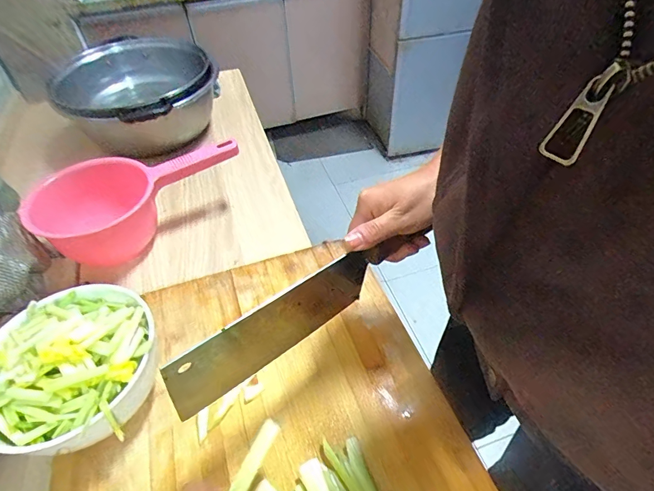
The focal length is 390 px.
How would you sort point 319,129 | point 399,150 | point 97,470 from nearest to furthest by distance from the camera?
point 97,470 → point 399,150 → point 319,129

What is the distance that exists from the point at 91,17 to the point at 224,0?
1.580ft

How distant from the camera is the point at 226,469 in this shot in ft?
1.137

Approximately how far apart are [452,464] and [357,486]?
87mm

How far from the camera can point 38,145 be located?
66.0cm

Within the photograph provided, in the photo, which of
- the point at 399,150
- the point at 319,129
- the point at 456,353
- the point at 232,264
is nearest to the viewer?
the point at 232,264

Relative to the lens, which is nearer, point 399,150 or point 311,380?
point 311,380

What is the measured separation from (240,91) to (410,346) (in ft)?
2.247

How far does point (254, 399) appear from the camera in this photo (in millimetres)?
391

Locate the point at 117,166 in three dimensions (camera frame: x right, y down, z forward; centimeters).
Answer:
(-30.5, -11.5, 57.1)

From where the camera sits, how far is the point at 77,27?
140.3 cm

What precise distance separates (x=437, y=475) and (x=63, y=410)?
31.8 centimetres

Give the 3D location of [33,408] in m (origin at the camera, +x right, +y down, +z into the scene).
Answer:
(-0.234, 0.129, 0.313)

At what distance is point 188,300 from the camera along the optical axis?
483 mm

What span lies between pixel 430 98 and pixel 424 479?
162.9cm

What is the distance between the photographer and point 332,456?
35.1cm

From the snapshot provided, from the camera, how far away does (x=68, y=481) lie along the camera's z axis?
1.143 feet

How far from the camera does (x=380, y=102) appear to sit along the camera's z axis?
2.021m

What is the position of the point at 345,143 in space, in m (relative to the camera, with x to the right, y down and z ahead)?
(0.094, -0.528, 2.039)

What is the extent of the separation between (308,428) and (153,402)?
0.524 ft

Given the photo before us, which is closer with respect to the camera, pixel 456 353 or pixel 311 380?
pixel 311 380

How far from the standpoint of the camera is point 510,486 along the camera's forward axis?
1.521 feet
